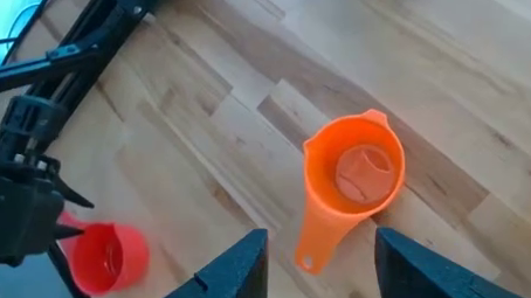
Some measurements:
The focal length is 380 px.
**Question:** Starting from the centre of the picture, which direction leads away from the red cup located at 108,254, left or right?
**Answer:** Right

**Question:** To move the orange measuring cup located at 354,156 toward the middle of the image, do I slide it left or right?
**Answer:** Left

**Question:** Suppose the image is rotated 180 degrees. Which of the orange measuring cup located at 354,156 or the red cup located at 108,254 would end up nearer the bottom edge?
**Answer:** The orange measuring cup

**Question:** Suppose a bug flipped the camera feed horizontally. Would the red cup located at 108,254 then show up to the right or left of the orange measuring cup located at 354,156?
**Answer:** Right

